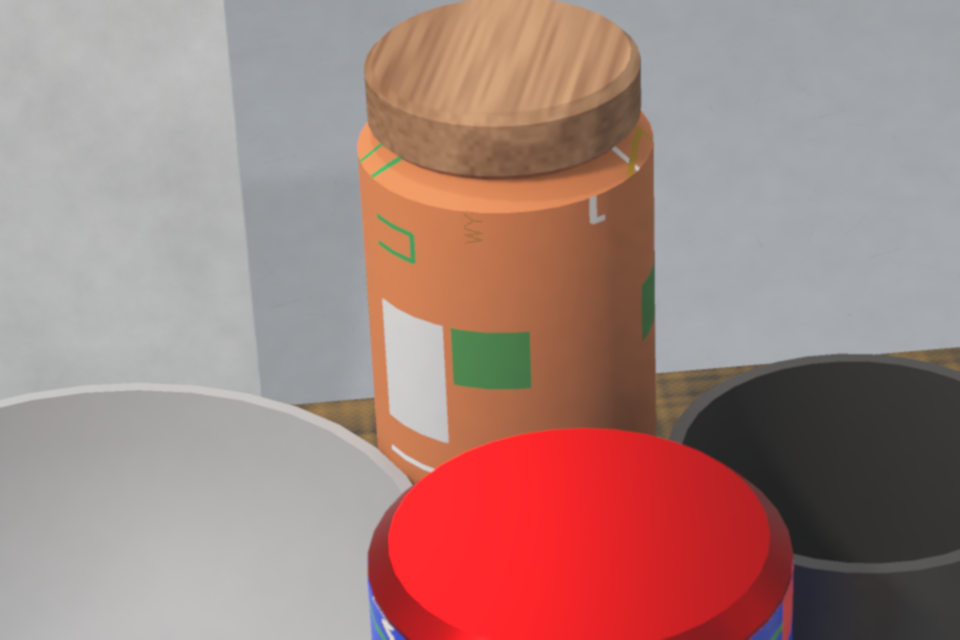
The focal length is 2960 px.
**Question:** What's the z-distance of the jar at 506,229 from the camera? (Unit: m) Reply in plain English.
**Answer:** The jar at 506,229 has a depth from the camera of 0.587 m.

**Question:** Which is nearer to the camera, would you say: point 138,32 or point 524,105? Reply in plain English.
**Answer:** When point 138,32 and point 524,105 are compared by distance to the camera, the closer is point 524,105.

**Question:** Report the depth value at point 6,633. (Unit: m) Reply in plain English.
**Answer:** The estimated depth of point 6,633 from the camera is 0.659 m.

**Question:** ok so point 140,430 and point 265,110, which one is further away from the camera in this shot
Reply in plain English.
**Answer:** Comparing point 265,110 and point 140,430, the more distant object is point 265,110.

